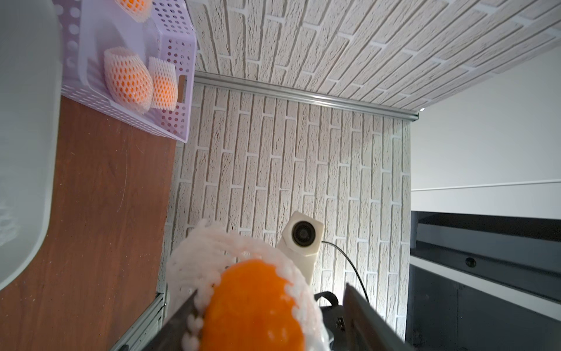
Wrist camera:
<question>In the camera on the hand, the smooth lilac plastic basket located at (98, 27) is how much up or down from the gripper center line? Measure in mm. Use a full sentence.</question>
<answer>Looking through the wrist camera, the vertical separation between the gripper's forward line and the smooth lilac plastic basket located at (98, 27) is 148mm up.</answer>
<question>tcp to the smooth lilac plastic basket located at (98, 27) along the approach axis, how far
Measure in mm. Use a full sentence.</question>
<answer>The approach depth from the fingertips to the smooth lilac plastic basket located at (98, 27) is about 301mm.</answer>
<question>The smooth lilac plastic basket located at (98, 27) on the left side of the tool?</question>
<answer>Yes.</answer>
